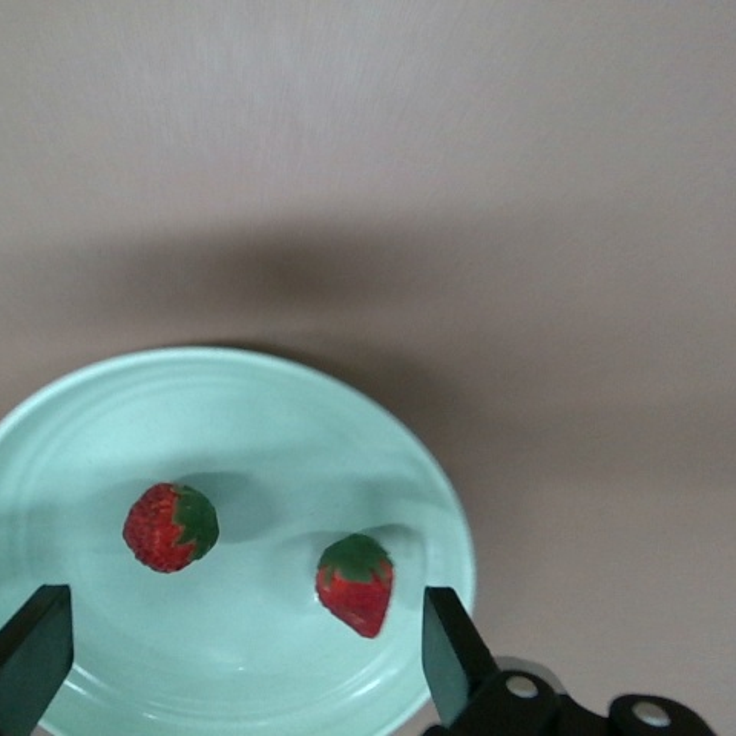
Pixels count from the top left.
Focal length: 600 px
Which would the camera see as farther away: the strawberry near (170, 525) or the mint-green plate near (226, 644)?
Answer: The mint-green plate
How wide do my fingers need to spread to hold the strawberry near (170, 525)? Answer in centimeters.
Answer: 3.1 cm
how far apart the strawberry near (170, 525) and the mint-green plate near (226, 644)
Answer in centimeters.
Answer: 8.2 cm
